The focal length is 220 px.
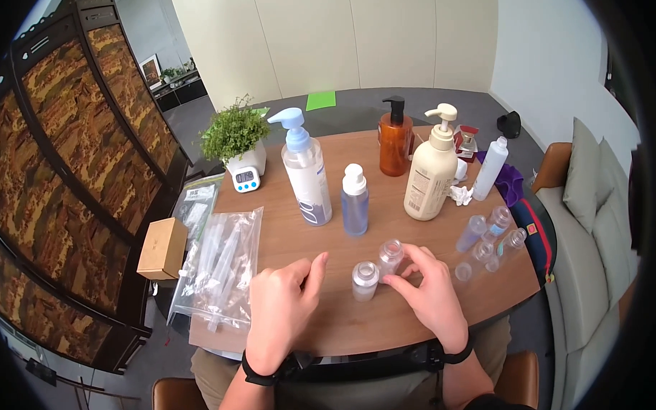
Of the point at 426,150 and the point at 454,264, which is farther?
the point at 454,264

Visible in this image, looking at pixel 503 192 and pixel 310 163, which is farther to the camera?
pixel 503 192

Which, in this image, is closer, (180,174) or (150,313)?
(150,313)

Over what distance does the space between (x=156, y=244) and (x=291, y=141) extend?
0.45 metres

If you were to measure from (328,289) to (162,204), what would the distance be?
142.4 centimetres

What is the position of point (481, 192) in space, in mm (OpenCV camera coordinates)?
(360, -26, 423)

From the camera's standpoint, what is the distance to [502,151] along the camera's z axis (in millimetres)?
339

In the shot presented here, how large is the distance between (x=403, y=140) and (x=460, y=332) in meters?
0.39

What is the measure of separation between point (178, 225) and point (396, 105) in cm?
59.2

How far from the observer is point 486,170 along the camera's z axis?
38.4 centimetres

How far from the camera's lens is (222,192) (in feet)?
1.81

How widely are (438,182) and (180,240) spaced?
590mm

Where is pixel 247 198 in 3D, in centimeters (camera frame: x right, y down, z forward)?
(-20.2, -1.6, 52.8)

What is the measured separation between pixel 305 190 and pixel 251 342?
0.831 feet

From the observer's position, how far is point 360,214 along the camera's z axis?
15.66 inches

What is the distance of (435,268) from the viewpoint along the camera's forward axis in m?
0.27

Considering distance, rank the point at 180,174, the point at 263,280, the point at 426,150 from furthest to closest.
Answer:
the point at 180,174 > the point at 426,150 > the point at 263,280

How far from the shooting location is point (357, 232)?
1.393 ft

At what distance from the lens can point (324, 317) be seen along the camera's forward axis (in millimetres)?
354

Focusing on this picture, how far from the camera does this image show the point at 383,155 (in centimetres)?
49.5

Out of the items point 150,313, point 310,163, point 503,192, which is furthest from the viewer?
point 150,313

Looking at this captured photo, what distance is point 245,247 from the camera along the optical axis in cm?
43.0

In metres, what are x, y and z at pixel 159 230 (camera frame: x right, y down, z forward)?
(-0.447, 0.071, 0.460)
